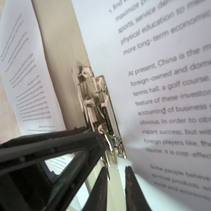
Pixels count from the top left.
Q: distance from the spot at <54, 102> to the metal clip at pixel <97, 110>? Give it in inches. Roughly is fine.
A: 3
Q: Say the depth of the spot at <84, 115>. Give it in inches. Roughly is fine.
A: 4
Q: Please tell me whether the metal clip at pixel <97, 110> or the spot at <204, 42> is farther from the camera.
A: metal clip at pixel <97, 110>
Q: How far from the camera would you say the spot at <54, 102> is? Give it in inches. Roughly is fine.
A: 6
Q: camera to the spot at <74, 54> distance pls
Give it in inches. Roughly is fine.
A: 4
